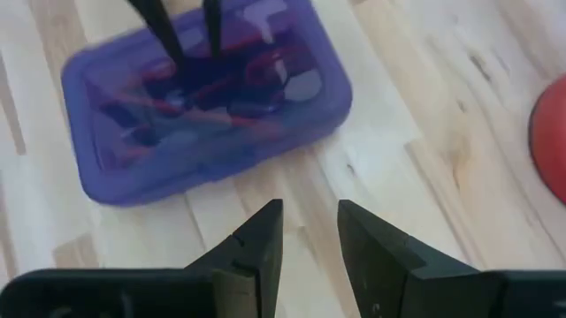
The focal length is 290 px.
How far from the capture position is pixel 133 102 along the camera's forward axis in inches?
9.58

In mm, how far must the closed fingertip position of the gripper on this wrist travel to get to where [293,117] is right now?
123

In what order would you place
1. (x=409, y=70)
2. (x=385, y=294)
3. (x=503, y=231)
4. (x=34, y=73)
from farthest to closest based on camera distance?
(x=34, y=73) → (x=409, y=70) → (x=503, y=231) → (x=385, y=294)

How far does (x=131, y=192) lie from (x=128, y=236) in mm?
76

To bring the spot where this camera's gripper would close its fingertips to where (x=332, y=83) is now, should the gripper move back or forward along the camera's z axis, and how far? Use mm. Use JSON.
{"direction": "forward", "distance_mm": 111}

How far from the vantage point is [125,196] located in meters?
0.207

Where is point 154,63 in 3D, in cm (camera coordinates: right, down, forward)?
(-11.0, -8.3, 24.2)

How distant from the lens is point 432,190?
0.252m

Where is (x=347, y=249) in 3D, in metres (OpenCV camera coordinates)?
(0.021, 0.029, 0.094)

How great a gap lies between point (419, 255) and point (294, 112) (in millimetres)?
172

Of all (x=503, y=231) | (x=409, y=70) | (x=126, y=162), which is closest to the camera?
(x=126, y=162)

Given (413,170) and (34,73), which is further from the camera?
(34,73)

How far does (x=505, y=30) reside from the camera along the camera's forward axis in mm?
275

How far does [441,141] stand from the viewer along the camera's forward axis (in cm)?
25.9

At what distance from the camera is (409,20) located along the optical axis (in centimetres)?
28.3

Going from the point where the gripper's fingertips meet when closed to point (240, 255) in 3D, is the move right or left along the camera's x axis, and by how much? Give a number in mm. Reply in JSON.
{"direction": "left", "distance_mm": 20}

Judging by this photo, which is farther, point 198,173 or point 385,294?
point 198,173

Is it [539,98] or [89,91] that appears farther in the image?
[539,98]

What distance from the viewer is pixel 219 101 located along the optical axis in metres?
0.247

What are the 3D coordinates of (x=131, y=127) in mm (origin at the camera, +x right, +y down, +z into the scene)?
(-129, -28, 241)

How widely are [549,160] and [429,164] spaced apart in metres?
0.093

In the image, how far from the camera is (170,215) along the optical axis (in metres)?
0.261

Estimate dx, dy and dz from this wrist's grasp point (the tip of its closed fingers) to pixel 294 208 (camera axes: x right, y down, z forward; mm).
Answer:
(-2, 23, 147)

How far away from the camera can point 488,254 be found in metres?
0.239

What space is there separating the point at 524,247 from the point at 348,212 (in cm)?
24.0

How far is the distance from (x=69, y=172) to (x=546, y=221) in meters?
0.432

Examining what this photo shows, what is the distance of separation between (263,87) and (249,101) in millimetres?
17
